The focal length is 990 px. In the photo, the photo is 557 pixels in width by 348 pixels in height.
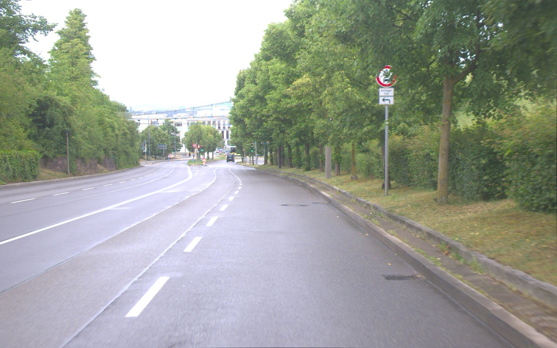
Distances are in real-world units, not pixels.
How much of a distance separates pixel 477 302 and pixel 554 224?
4.45 m

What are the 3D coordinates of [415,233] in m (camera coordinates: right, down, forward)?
(2.37, 1.07, 16.97)

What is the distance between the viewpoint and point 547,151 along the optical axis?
569 inches

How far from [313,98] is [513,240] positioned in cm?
3571

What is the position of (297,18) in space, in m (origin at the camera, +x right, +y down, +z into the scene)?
(1.24, -9.03, 59.40)

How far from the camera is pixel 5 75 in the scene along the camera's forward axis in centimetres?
4512

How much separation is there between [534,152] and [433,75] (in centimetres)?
668

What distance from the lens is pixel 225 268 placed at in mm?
13109

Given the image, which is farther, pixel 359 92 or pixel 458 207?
pixel 359 92

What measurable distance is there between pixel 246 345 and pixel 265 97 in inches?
2406

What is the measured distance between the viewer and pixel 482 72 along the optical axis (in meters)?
21.8

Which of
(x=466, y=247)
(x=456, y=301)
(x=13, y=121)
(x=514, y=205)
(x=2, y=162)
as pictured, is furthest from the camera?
(x=13, y=121)

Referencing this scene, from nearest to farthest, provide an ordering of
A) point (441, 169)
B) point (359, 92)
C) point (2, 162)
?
1. point (441, 169)
2. point (359, 92)
3. point (2, 162)

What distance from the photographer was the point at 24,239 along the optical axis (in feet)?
56.8

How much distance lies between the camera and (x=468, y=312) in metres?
9.69

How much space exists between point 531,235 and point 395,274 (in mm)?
1899

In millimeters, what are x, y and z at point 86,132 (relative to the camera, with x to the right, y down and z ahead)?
(-11894, -2330, 62295)

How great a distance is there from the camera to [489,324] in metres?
9.07

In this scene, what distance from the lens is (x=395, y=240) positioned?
1670cm

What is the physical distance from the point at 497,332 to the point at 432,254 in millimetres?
4936

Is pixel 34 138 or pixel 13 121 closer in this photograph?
pixel 13 121

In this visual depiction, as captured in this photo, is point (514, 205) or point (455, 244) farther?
point (514, 205)

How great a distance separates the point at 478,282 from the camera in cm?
1079
